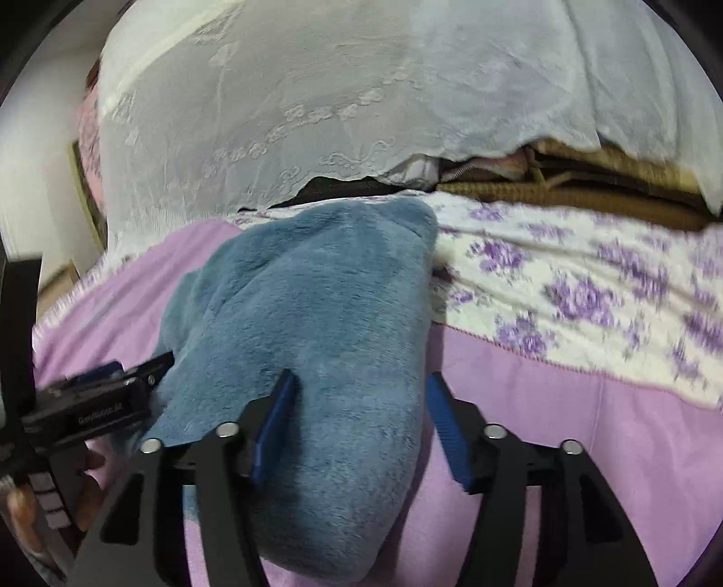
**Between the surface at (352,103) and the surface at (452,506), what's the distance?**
58.1 cm

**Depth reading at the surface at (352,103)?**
42.3 cm

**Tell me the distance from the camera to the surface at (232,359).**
11.8 cm

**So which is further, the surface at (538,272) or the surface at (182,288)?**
The surface at (538,272)

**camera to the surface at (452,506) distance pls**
10.0 cm

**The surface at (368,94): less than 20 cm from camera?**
No

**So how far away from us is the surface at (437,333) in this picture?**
20.1 cm

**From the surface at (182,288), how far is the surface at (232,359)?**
11.1 cm

